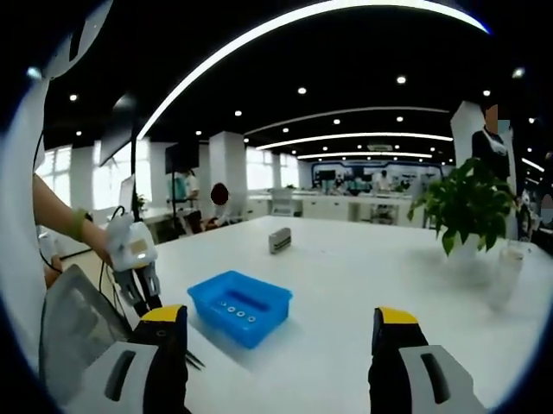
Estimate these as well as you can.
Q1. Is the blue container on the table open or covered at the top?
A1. The blue container is open at the top.

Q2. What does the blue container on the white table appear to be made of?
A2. Plastic

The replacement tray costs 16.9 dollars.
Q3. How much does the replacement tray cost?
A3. 16.9 dollars

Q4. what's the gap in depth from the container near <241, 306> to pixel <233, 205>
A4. Measured from the camera, pixel <233, 205> sits behind the container near <241, 306> by 2.28 m.

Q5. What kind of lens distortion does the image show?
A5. Wide-angle fisheye distortion

